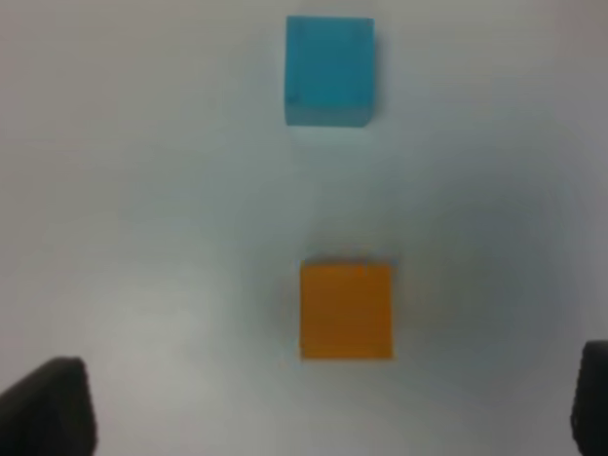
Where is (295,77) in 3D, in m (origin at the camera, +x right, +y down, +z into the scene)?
(-0.004, -0.065, 0.256)

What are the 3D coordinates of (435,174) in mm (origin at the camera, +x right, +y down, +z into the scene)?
(65, -26, 295)

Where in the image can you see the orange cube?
(346, 309)

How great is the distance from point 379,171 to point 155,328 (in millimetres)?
132

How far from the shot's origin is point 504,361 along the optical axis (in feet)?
0.94

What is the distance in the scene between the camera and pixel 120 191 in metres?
0.29

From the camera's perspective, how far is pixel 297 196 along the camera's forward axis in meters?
0.29

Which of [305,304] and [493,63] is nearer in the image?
[305,304]

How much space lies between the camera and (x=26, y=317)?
280 mm

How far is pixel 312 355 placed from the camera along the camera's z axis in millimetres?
247

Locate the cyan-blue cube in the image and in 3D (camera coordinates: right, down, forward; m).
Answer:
[329,69], at (0.011, -0.068, 0.256)

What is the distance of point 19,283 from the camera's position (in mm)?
281

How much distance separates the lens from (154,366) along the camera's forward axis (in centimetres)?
28.1

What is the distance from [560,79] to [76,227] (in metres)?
0.25

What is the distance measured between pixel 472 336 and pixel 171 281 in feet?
0.48

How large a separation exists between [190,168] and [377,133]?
94 millimetres

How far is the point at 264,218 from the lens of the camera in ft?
0.95
